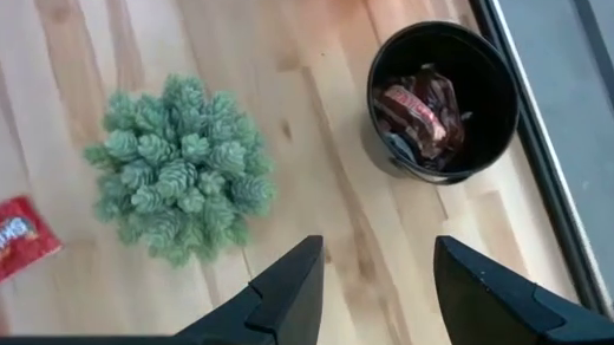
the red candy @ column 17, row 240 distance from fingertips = 419 millimetres.
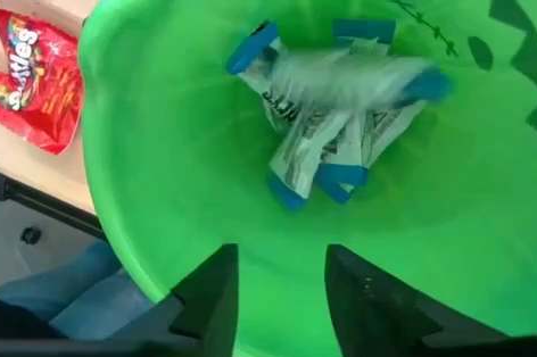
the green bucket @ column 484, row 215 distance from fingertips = 96 millimetres.
